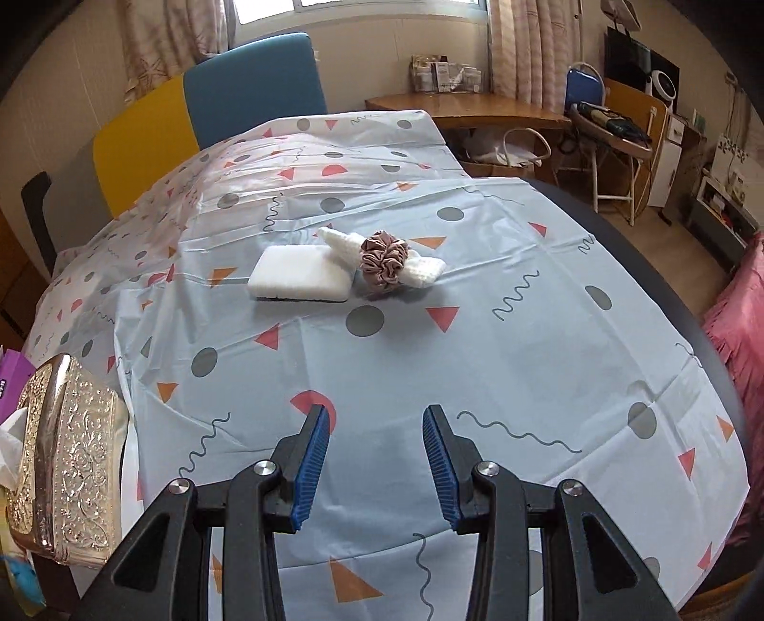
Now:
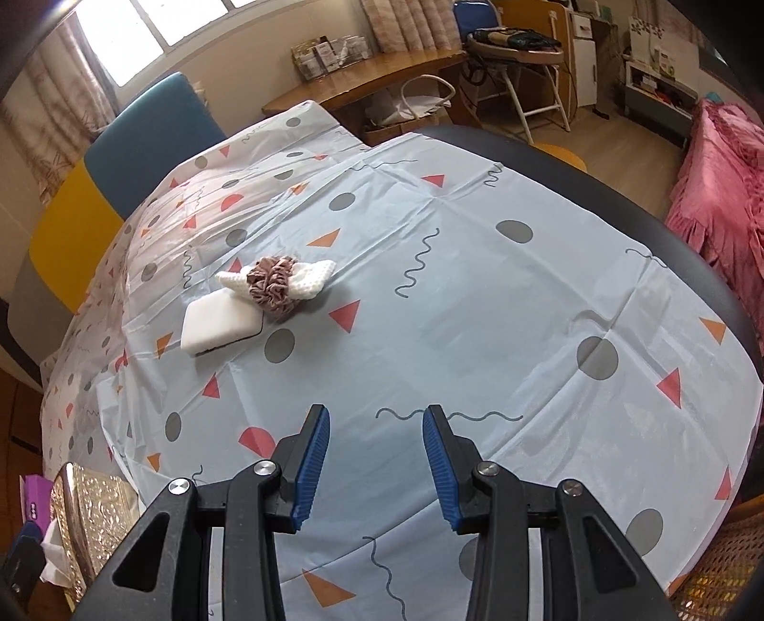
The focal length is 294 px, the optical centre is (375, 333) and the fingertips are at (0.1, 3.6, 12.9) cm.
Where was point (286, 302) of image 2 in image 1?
[392, 282]
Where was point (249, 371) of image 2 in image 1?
[323, 334]
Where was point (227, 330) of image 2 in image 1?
[313, 286]
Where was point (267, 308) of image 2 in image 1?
[370, 280]
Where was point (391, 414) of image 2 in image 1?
[472, 418]
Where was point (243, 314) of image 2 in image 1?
[335, 276]
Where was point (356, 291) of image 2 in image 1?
[456, 298]
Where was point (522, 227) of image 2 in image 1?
[604, 296]
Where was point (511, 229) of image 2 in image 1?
[596, 295]
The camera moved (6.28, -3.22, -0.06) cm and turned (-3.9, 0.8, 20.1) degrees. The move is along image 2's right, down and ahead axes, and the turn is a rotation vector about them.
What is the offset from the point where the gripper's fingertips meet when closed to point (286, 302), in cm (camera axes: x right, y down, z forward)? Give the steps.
Same point in image 1: (392, 282)
Lens distortion: small
Corrected for the turn = (392, 282) rotated by (3.9, -0.8, -20.1) degrees = (366, 259)
Shift in x = 366 − 286 = 80 px
Pixels from centre = 366 − 375 = -9 px
Depth = (focal length × move right − pixels from centre × move ahead) ÷ shift = (294 × 6.28 − (-9) × (-0.06)) ÷ 80 = (1846.32 − 0.54) ÷ 80 = 1845.78 ÷ 80 = 23.1 cm
Right of the camera ≈ -7.2 cm
Down from the camera ≈ -2.5 cm
From the fingertips = (right, down, depth) − fingertips = (-7.2, -2.5, 23.1) − (0.1, 3.6, 12.9) = (-7.3, -6.1, 10.2) cm
If I closed now, would that point be between the fingertips? no
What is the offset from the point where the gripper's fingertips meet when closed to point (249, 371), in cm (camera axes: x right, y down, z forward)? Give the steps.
Same point in image 1: (323, 334)
Lens distortion: too large to triangulate
Estimated depth ≈ 23.3 cm
Right of the camera ≈ -10.7 cm
Down from the camera ≈ 3.3 cm
From the fingertips = (right, down, depth) − fingertips = (-10.7, 3.3, 23.3) − (0.1, 3.6, 12.9) = (-10.8, -0.3, 10.4) cm
If I closed now, would that point be between the fingertips? no
